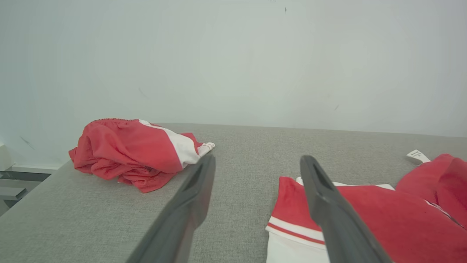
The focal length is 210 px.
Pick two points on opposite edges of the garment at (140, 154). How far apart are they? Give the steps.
Physical size ~ 9.2 cm
Edges: (132, 184), (149, 122)
Apparent size = sqrt((149 - 132)**2 + (184 - 122)**2) = 64 px
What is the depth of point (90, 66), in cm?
58.5
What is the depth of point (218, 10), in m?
0.523
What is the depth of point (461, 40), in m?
0.540
